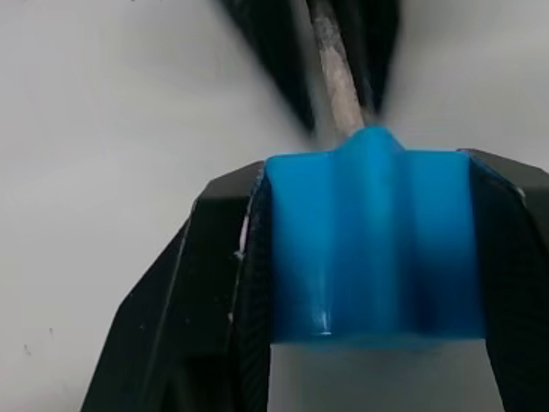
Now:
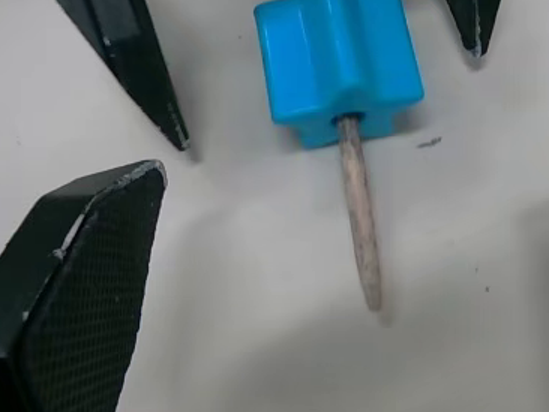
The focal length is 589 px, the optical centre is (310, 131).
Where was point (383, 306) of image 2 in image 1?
out of view
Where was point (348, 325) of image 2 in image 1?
out of view
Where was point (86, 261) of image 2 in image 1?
on the gripper
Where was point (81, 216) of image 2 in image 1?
on the gripper
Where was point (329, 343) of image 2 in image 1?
out of view
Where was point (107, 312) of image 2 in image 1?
on the gripper
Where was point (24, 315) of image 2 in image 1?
on the gripper
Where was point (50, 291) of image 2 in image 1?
on the gripper
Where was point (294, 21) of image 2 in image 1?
moved
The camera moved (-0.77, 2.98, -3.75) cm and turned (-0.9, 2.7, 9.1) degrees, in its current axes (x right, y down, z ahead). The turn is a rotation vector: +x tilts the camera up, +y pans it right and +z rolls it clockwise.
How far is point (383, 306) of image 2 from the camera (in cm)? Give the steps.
Same point in image 1: out of view, so can't triangulate
Depth by eye ≈ 12.5 cm
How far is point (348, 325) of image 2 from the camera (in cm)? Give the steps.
Same point in image 1: out of view, so can't triangulate
Depth by eye ≈ 12.4 cm
